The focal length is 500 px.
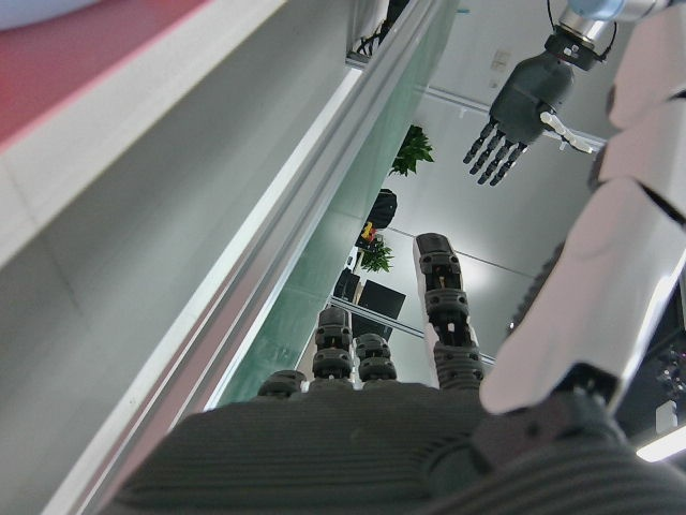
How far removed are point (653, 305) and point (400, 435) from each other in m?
0.044

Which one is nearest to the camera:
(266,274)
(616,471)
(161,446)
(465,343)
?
(616,471)

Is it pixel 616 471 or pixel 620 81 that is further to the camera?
pixel 620 81

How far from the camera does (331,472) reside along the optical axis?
7.5cm

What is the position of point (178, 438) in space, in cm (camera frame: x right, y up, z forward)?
(-2.8, -3.0, 8.4)

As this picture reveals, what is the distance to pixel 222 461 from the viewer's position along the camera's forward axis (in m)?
0.078

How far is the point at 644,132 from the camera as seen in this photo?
87 mm

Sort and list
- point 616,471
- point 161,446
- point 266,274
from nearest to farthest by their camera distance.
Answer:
1. point 616,471
2. point 161,446
3. point 266,274

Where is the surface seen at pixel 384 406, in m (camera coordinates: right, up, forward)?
(0.007, -0.026, 0.090)

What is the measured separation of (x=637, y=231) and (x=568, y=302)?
0.016m

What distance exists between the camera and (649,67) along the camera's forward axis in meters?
0.098

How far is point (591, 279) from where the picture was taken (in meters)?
0.076

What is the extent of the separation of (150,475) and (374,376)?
0.166 metres

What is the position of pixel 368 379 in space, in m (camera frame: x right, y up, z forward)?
(0.011, -0.055, 0.233)

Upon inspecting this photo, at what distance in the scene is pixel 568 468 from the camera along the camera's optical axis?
2.40 inches

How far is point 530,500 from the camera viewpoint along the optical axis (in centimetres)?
6.0

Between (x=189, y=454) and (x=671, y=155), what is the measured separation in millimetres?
93

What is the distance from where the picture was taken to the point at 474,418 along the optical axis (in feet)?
0.277

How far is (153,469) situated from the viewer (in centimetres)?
7.8

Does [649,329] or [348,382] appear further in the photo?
[348,382]

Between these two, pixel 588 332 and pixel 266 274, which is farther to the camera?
pixel 266 274

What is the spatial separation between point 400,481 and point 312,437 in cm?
1.7
